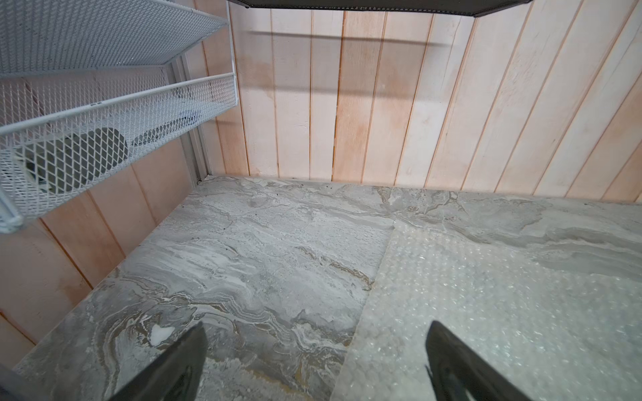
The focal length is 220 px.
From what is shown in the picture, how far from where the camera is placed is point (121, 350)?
0.638ft

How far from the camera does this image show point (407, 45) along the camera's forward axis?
36.0 centimetres

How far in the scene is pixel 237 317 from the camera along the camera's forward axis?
0.721ft

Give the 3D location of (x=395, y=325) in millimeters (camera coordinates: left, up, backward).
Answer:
(-77, -109, -215)

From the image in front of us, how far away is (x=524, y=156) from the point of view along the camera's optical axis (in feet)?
1.379

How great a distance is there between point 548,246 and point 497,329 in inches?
7.27

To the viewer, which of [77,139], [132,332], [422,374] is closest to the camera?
[77,139]

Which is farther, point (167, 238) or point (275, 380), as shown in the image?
point (167, 238)

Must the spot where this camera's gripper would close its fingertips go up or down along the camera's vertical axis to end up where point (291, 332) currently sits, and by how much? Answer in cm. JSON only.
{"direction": "down", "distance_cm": 6.2}

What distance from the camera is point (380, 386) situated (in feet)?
0.583

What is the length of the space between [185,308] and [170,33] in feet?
0.949

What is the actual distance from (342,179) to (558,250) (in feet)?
1.115

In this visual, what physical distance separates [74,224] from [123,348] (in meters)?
0.170

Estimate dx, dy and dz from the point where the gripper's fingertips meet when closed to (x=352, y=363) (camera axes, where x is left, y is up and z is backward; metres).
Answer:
(-0.031, -0.076, -0.095)

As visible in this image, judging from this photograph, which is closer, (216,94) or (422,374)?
(422,374)

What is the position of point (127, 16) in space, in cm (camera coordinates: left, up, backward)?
(15.9, 14.9, -19.0)

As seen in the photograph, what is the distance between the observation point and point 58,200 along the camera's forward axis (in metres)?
0.145

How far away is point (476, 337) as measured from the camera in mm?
210

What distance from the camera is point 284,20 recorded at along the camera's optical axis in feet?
1.181

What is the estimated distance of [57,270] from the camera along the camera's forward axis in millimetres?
251

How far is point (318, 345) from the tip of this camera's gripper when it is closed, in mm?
126

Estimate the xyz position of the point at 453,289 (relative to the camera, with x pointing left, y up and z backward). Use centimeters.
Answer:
(-15.4, -8.9, -25.0)

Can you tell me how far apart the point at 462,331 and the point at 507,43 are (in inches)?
15.85

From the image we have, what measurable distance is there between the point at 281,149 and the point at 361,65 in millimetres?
203

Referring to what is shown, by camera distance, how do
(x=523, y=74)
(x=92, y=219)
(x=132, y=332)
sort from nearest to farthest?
(x=132, y=332) → (x=92, y=219) → (x=523, y=74)

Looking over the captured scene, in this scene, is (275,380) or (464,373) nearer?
(464,373)

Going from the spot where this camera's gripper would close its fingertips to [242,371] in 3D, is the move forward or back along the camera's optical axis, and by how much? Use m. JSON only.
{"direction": "forward", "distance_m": 0.088}
